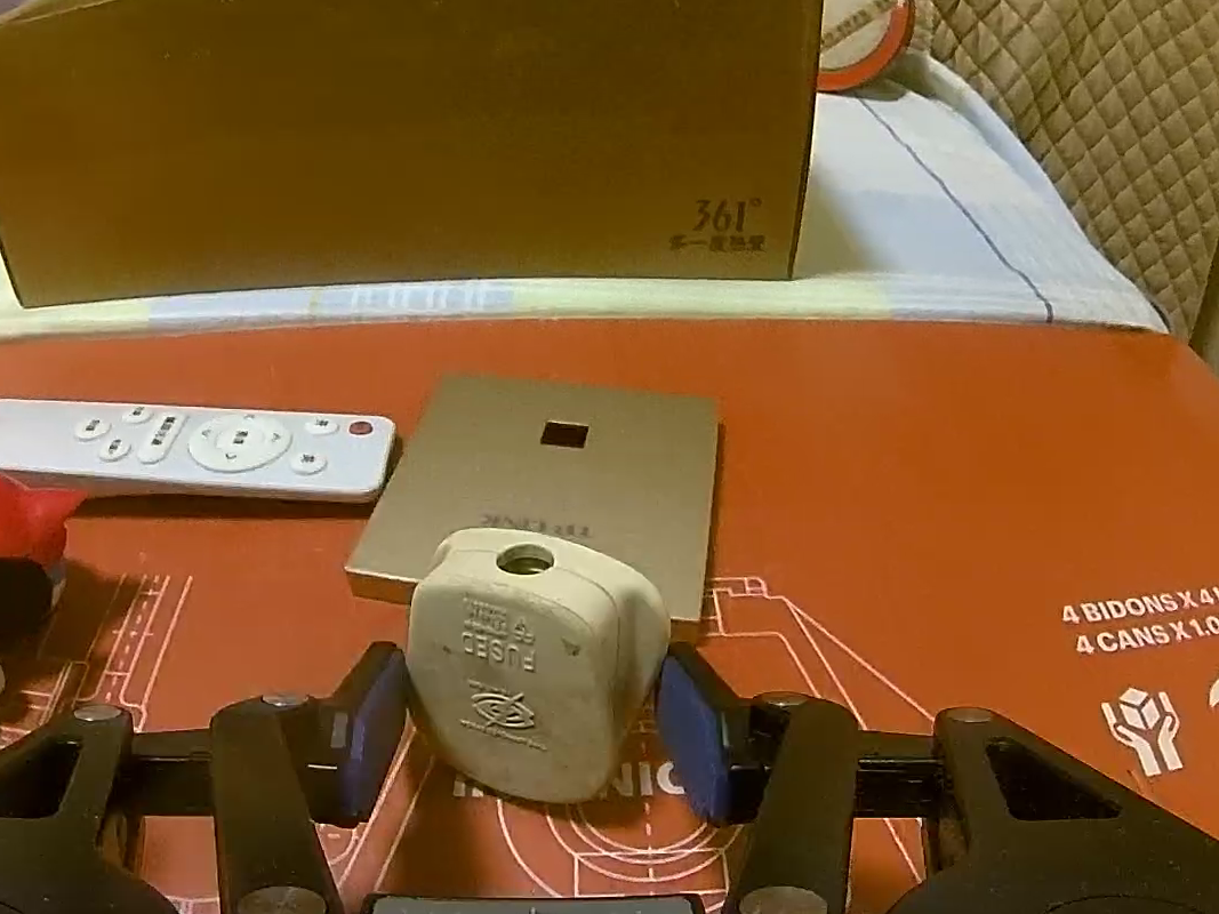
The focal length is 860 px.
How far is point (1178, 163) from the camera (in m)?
0.593
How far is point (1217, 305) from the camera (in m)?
0.696
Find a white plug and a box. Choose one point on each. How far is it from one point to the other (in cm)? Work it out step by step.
White plug: pixel (536, 643), depth ≈ 12.5 cm
Box: pixel (473, 91), depth ≈ 27.1 cm
Gap in the image plane ≈ 15.3 cm
Depth gap = 27.1 - 12.5 = 14.6 cm
Distance = sqrt(gap in the image plane^2 + depth gap^2) = sqrt(15.3^2 + 14.6^2) = 21.1 cm
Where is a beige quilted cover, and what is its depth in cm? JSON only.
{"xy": [1107, 34], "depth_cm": 54.4}
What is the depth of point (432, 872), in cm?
14.9
